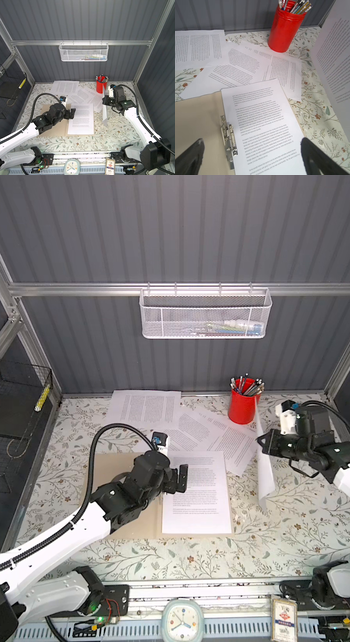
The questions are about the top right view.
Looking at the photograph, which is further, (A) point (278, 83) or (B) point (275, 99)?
(A) point (278, 83)

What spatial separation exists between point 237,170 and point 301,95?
0.297 m

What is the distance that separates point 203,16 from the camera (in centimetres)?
40.7

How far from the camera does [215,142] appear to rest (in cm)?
24.7

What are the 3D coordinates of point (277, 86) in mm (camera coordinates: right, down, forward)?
(55, -4, 376)

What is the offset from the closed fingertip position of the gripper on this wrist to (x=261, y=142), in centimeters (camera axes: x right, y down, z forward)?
(0.8, 9.3, 18.0)

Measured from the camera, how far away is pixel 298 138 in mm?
304

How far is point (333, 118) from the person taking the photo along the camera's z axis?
0.364m

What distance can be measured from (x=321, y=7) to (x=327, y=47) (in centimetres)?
48.6

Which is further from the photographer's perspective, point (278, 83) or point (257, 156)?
point (278, 83)

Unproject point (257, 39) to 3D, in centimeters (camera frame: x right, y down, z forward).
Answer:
(-2.5, -22.2, 48.6)

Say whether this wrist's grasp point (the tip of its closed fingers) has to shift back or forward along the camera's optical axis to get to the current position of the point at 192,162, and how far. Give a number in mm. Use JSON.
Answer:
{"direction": "back", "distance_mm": 23}

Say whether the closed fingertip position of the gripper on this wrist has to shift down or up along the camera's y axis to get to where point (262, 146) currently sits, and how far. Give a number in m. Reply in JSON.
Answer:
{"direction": "down", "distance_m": 0.101}

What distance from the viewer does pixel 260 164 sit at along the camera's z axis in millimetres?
249

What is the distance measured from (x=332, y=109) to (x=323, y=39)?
22.9 cm

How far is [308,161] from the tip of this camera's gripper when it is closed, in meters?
0.050

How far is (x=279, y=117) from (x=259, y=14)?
47.4 cm

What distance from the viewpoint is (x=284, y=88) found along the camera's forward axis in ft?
1.250

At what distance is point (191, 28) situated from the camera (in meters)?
0.423

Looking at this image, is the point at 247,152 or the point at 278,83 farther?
the point at 278,83

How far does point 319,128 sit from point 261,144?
0.194 metres

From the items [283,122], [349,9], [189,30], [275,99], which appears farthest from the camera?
[189,30]

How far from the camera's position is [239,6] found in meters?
0.435

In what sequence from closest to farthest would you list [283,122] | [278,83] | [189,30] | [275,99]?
[283,122] < [275,99] < [278,83] < [189,30]

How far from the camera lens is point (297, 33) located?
0.583m

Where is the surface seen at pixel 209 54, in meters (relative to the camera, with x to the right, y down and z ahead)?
(-0.217, -0.123, 0.376)

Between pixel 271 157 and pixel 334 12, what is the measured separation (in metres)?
0.377
